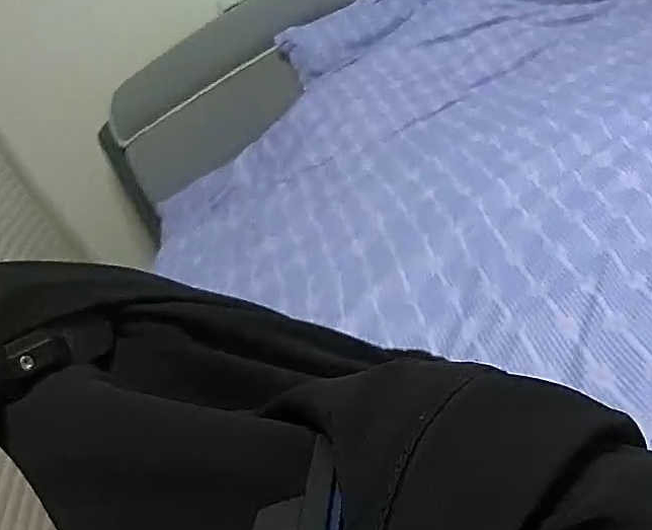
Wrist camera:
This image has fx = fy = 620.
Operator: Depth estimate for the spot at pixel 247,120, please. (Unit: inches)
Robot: 70.7 inches
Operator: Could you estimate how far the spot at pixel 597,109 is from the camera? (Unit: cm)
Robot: 98.5 centimeters
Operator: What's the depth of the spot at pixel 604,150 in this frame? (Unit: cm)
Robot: 87.8 centimeters
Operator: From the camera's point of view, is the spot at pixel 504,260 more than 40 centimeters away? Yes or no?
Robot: yes
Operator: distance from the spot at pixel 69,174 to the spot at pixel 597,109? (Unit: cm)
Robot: 186.0 centimeters
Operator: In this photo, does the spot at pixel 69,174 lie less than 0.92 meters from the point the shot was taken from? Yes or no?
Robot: no
